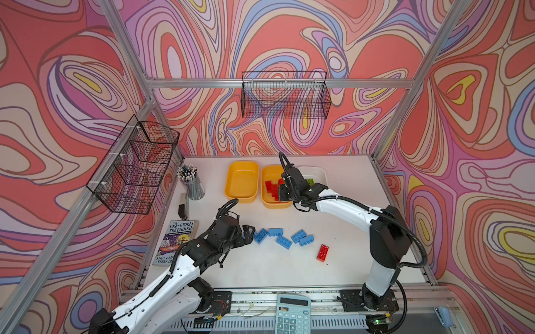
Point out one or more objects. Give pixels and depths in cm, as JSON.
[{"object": "teal desk calculator", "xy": [293, 311], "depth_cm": 70.8}, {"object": "cup of pencils", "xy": [187, 174], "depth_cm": 91.5}]
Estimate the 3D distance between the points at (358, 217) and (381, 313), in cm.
46.3
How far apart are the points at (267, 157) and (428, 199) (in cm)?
83.2
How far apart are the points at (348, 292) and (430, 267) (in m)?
0.407
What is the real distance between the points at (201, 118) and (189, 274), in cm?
82.6
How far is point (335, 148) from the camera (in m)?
1.260
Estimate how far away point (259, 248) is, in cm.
89.1
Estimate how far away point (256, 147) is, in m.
1.246
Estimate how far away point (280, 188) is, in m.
0.796
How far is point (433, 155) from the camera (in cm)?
83.0
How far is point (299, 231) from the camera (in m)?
0.913
